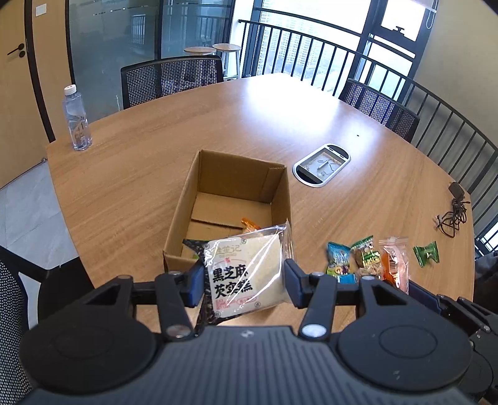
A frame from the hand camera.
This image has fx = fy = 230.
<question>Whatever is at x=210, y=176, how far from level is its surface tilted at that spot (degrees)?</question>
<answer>87</answer>
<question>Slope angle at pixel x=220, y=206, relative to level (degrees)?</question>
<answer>3</answer>
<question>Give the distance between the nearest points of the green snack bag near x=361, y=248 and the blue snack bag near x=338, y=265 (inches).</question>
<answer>0.3</answer>
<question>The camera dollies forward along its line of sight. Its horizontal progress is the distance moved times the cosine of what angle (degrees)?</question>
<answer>47</answer>
